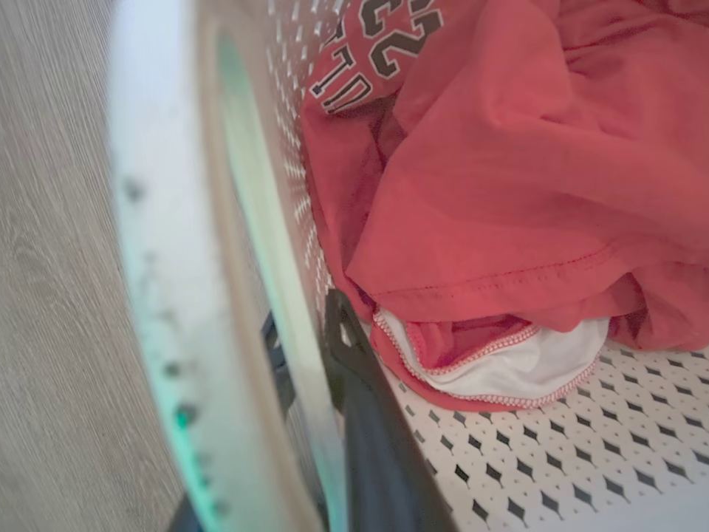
The photo places the surface at x=35, y=373 at a depth of 0.328 meters.
The camera is separated from the surface at x=84, y=366 by 0.335 meters.
The estimated depth of the surface at x=169, y=502 from the camera is 0.372 meters.
